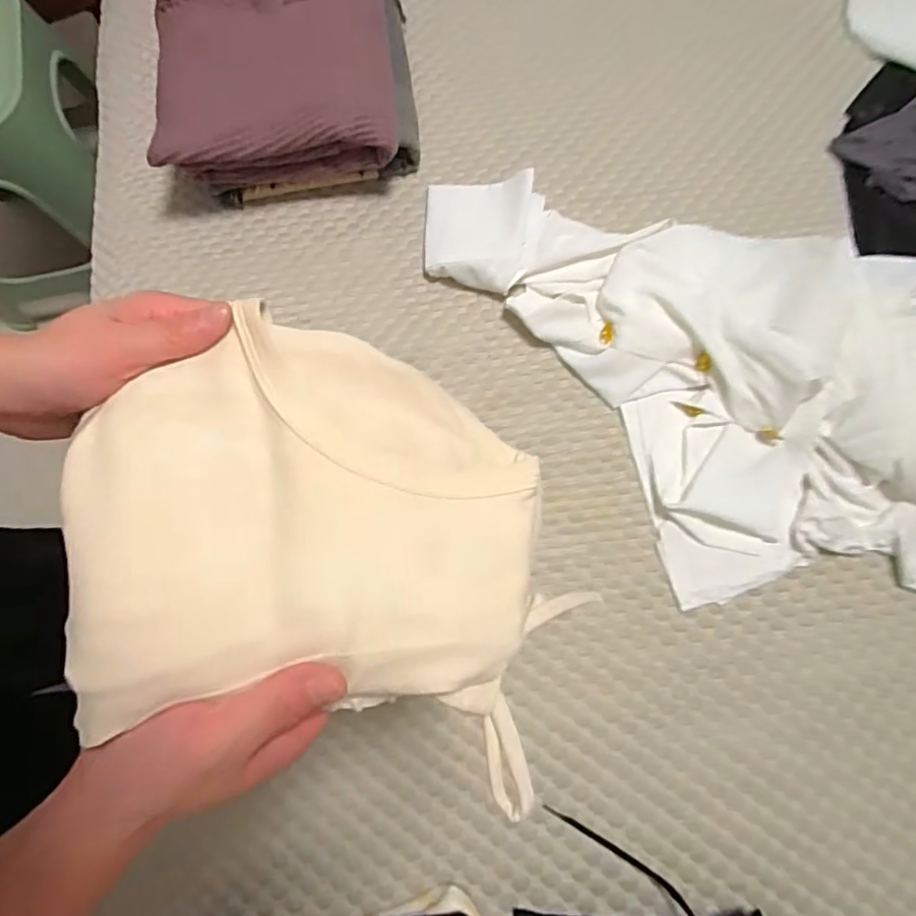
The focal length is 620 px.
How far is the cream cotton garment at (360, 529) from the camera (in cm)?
27.3
